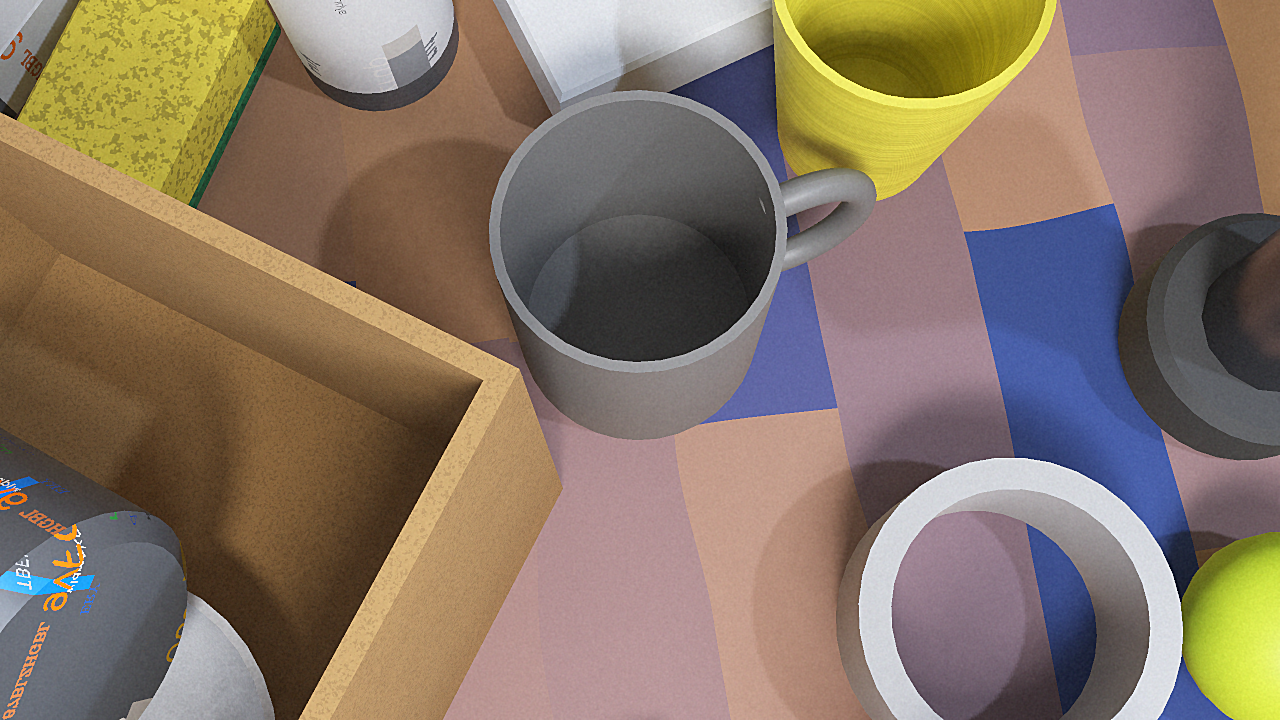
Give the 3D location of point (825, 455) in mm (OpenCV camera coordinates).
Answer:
(63, 32, 459)

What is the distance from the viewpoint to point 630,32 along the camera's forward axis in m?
0.459

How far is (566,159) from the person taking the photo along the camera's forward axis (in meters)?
0.409

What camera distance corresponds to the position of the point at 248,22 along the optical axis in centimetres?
46.7

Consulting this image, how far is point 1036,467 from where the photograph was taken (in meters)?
0.409

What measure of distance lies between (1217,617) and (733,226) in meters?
0.189

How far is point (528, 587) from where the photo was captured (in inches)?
17.64

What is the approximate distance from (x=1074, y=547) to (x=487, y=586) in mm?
191

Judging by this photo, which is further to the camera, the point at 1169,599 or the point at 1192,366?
the point at 1192,366

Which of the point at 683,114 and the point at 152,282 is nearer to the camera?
the point at 683,114

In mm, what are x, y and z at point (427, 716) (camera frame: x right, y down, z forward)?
(-63, 106, 402)

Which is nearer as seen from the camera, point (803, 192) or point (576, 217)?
point (803, 192)

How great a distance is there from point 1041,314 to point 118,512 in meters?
0.305

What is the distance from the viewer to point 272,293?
1.053 feet

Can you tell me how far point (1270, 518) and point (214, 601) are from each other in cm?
35.1

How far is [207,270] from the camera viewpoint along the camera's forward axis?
338 mm

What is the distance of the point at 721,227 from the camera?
45.3 cm

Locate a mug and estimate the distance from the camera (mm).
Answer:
[651, 256], 472 mm
